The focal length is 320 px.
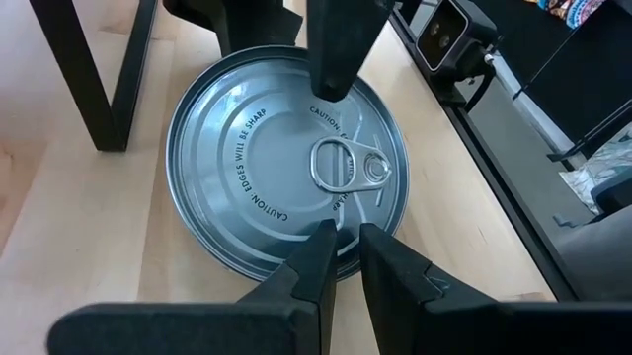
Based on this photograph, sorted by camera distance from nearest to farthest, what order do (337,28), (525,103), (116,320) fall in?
(116,320)
(337,28)
(525,103)

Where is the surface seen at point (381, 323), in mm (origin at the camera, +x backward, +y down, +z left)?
(-81, 37, -16)

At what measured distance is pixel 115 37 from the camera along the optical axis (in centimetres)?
16.7

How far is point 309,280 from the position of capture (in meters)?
0.07

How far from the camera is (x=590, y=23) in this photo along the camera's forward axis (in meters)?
1.78

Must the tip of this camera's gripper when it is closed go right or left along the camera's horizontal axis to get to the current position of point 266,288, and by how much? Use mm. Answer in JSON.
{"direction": "left", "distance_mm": 20}

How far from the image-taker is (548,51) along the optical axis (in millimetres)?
2014

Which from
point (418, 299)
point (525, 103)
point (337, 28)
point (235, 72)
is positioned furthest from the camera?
point (525, 103)

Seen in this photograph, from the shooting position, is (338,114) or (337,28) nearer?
(337,28)

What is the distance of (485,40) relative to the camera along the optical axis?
8.90 inches

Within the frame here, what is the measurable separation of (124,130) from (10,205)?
4.5cm

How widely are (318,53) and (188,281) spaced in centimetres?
8.5

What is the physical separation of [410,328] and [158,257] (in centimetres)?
8.6

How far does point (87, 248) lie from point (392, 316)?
99 millimetres

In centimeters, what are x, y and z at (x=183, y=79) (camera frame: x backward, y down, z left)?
(-16.2, -5.1, 6.9)

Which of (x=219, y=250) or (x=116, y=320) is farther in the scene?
(x=219, y=250)

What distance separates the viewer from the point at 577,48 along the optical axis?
185.3cm

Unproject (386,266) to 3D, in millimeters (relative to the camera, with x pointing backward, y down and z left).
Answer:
(-76, 20, -16)

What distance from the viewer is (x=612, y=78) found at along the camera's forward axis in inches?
66.87

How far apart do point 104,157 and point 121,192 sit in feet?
0.06

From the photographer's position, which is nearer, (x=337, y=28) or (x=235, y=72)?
(x=337, y=28)

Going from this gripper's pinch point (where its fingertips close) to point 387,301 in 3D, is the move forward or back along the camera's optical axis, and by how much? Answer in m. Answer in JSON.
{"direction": "back", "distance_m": 0.034}

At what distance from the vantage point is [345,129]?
0.396 feet

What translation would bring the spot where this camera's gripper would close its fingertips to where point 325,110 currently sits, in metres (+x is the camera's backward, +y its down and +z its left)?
(-0.011, -0.045, 0.008)

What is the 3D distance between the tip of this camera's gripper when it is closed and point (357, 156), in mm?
29

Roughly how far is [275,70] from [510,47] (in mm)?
2731

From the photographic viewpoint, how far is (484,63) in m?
0.23
